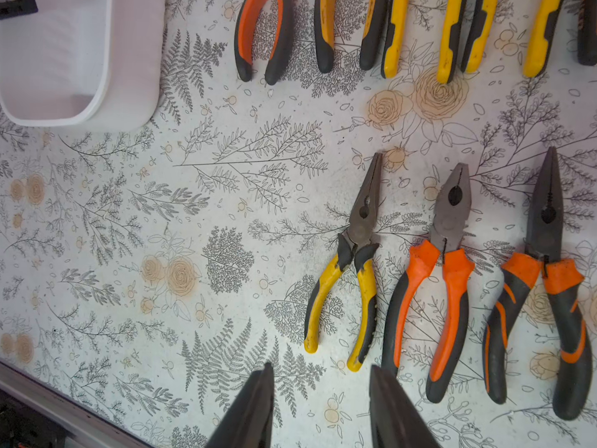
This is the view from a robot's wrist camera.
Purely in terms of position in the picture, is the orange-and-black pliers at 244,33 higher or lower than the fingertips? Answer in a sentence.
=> In the picture, the orange-and-black pliers at 244,33 appears higher than the fingertips.
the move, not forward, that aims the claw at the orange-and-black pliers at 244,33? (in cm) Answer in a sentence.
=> To center the orange-and-black pliers at 244,33 on the tool axis, the gripper moves 6.9 centimeters to the left and 12.1 centimeters up.
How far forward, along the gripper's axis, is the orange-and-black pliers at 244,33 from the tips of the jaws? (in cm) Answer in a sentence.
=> The axial distance from the jaws to the orange-and-black pliers at 244,33 is 23.9 centimeters.
